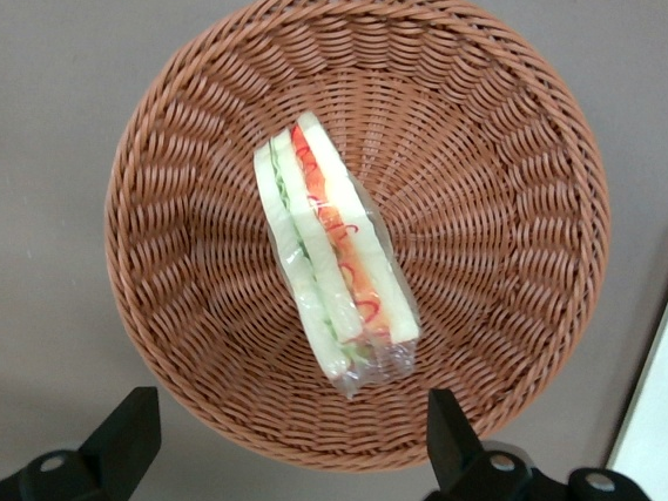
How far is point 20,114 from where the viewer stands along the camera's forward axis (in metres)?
0.302

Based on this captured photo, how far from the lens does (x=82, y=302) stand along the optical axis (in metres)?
0.331

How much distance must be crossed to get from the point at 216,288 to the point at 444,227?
0.526 ft

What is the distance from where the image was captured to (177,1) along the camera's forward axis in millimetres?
286

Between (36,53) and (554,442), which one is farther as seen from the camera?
(554,442)

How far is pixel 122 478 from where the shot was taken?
121mm

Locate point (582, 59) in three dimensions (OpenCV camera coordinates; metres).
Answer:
(0.160, -0.123, 0.292)

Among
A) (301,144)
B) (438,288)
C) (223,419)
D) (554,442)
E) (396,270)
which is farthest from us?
(554,442)

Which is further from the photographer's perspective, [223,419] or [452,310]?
[452,310]

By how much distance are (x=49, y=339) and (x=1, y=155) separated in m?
0.136

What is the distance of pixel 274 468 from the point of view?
36.1 cm

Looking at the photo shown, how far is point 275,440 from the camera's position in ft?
0.983

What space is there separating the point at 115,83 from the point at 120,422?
24.9cm

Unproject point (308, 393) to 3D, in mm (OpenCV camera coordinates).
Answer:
(-19, 103, 326)

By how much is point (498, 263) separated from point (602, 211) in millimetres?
73

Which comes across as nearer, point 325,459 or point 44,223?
point 325,459

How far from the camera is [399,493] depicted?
0.366 m

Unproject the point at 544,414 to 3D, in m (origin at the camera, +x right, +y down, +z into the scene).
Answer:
(0.161, 0.126, 0.348)

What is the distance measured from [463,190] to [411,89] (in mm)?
72

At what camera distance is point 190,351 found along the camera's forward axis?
0.977 feet

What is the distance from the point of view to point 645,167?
307 mm

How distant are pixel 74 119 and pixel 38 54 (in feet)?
0.146

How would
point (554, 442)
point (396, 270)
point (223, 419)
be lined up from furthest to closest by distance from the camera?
point (554, 442)
point (223, 419)
point (396, 270)
